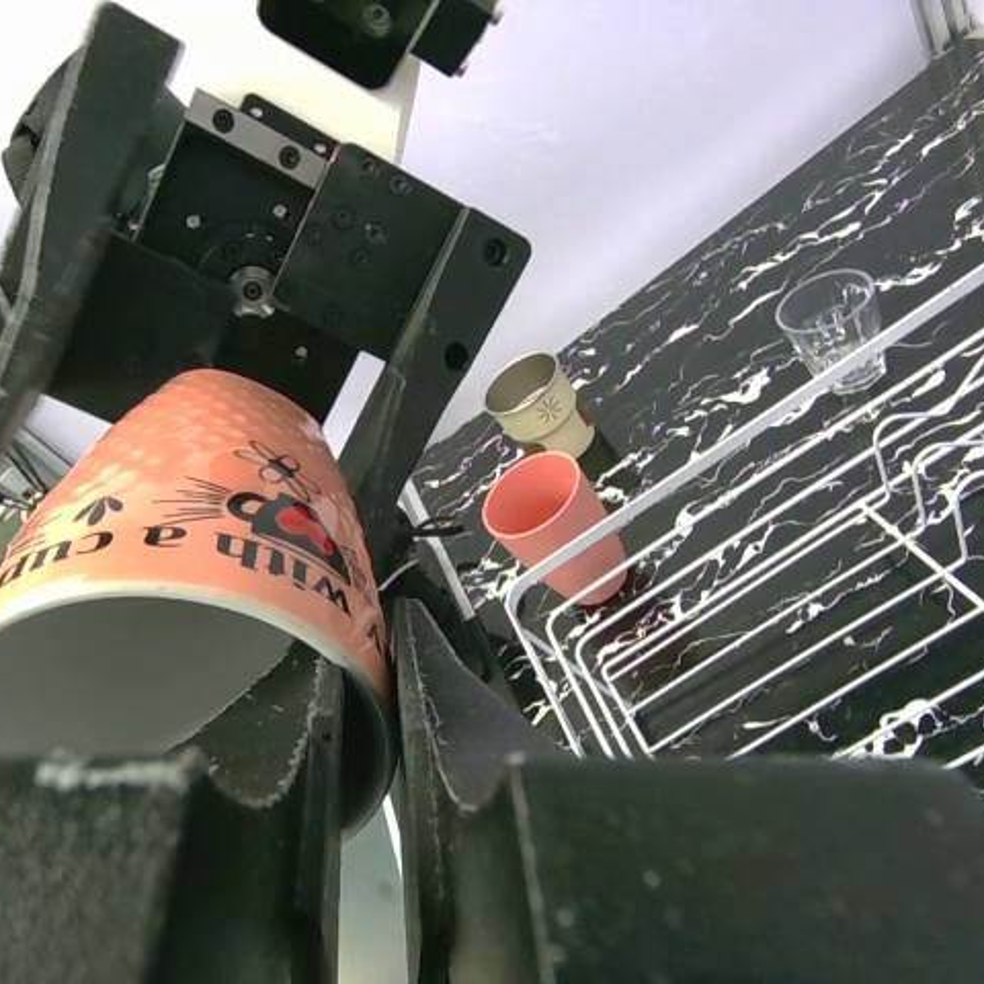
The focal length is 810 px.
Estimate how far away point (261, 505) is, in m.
0.12
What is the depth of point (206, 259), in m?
0.23
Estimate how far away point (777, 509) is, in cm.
55.9
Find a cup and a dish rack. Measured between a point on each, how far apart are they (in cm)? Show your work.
Cup: at (197, 544), depth ≈ 10.7 cm
Dish rack: at (927, 531), depth ≈ 48.2 cm
Offset across the image ≈ 35.7 cm
Depth offset = 48.2 - 10.7 = 37.5 cm
Straight-line distance = √(offset across the image² + depth offset²) = √(35.7² + 37.5²) = 51.8 cm
